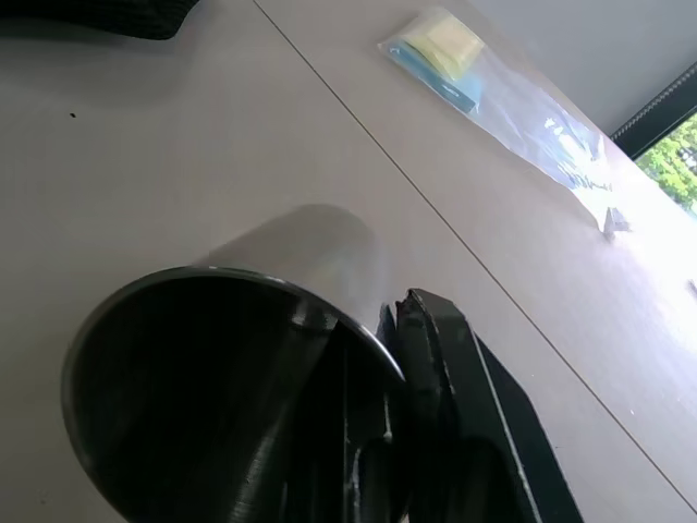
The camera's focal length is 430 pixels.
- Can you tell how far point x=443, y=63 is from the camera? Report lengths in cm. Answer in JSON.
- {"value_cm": 37.3}
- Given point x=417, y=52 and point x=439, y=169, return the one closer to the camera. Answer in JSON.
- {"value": "point x=439, y=169"}
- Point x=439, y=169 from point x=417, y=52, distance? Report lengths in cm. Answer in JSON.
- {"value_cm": 12.2}
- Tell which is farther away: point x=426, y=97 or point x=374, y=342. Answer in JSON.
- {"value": "point x=426, y=97"}
